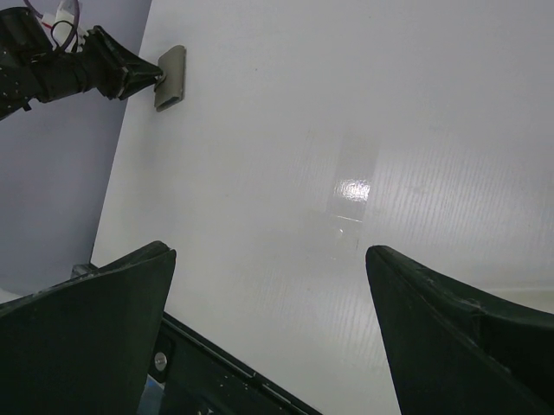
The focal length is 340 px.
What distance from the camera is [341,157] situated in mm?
403

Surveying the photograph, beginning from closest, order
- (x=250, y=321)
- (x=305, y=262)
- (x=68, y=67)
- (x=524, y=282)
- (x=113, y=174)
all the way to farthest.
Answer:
(x=524, y=282), (x=305, y=262), (x=250, y=321), (x=68, y=67), (x=113, y=174)

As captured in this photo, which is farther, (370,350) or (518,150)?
(370,350)

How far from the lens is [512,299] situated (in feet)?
0.98

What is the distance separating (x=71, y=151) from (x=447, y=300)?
0.83m

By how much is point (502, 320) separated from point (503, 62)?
13.64 inches

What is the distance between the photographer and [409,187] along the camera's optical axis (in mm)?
357

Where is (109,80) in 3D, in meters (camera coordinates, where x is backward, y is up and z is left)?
(-0.557, 0.209, 0.272)

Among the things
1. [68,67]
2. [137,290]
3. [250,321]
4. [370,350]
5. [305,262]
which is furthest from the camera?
[68,67]

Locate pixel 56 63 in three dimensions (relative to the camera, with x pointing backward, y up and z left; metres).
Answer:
(-0.488, 0.209, 0.314)

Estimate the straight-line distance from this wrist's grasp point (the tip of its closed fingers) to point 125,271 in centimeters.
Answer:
6.3

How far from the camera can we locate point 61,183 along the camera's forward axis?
74.1cm

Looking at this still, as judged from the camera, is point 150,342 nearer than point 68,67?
Yes

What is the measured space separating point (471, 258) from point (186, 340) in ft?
1.30

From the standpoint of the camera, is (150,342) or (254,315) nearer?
(150,342)

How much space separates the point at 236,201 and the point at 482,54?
12.97 inches

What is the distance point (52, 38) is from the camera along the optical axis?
0.50 m

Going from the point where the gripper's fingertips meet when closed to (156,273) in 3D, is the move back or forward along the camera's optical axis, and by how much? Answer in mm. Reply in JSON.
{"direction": "back", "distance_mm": 21}

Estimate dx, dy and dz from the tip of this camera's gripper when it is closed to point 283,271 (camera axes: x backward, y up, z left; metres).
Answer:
(-0.280, -0.058, -0.012)

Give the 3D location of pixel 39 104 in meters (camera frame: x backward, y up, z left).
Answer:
(-0.680, 0.210, 0.472)

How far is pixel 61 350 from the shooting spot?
0.07 m

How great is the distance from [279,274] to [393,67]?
10.88 inches

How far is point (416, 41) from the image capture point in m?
0.37

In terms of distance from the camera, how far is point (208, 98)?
1.798ft

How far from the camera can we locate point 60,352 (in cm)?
7.1

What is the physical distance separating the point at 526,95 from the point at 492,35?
7.2cm

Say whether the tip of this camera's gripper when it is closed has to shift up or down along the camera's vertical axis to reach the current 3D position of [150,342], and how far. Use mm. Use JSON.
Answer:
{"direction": "down", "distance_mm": 29}
